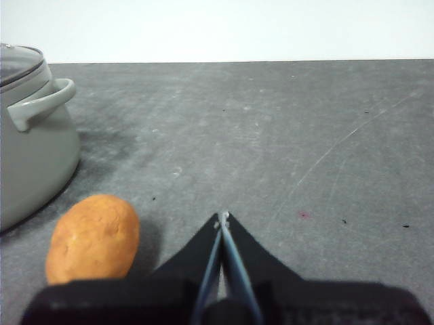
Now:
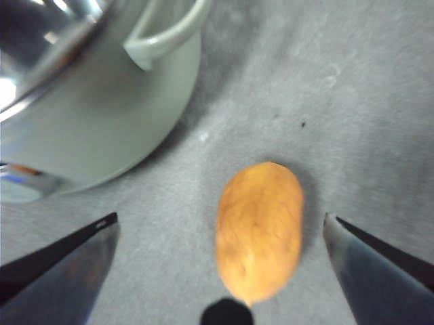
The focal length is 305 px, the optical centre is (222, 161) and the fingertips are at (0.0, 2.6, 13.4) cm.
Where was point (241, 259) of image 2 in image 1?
[65, 241]
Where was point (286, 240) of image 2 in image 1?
[110, 225]
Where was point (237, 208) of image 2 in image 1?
[72, 212]
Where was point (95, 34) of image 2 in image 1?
out of view
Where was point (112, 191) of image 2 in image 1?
out of view
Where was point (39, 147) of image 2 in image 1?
out of view
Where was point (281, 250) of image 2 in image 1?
[103, 231]
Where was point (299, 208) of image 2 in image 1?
[127, 213]
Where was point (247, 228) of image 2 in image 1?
[76, 219]
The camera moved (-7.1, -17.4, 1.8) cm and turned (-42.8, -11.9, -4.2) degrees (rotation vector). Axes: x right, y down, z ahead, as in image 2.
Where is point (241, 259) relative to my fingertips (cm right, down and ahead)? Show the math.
Match in image 1: (65, 241)
Lens distortion: small
Corrected for the turn = (65, 241) rotated by (42.8, 11.9, 4.2) degrees = (132, -10)
Parallax in y = -10 - 259 = -269 px
Pixels from centre = -10 - 161 = -171 px
Depth = (focal length * move down - pixels from centre * move ahead) / parallax = (305 * (-17.4) - (-171) * 1.8) / (-269) = (-5307 - (-307.8)) / (-269) = -4999.2 / (-269) = 18.6 cm
Right of the camera = (x - centre x) * depth / focal length = (241 - 222) * 18.6 / 305 = 1.2 cm
Down from the camera = (y - centre y) * depth / focal length = (259 - 161) * 18.6 / 305 = 6.0 cm
Offset = (right, down, depth) - fingertips = (1.2, 6.0, 18.6) - (0.0, 2.6, 13.4) = (1.2, 3.4, 5.2) cm
If I closed now, would that point be between the fingertips? no
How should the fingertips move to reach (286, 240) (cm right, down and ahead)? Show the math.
Match in image 1: (110, 225)
Lens distortion: small
Corrected for the turn = (110, 225) rotated by (42.8, 11.9, 4.2) degrees = (174, -27)
Parallax in y = -27 - 240 = -267 px
Pixels from centre = -27 - 161 = -188 px
Depth = (focal length * move down - pixels from centre * move ahead) / parallax = (305 * (-17.4) - (-188) * 1.8) / (-267) = (-5307 - (-338.4)) / (-267) = -4968.6 / (-267) = 18.6 cm
Right of the camera = (x - centre x) * depth / focal length = (286 - 222) * 18.6 / 305 = 3.9 cm
Down from the camera = (y - centre y) * depth / focal length = (240 - 161) * 18.6 / 305 = 4.8 cm
Offset = (right, down, depth) - fingertips = (3.9, 4.8, 18.6) - (0.0, 2.6, 13.4) = (3.9, 2.2, 5.2) cm
If I closed now, would that point be between the fingertips? no
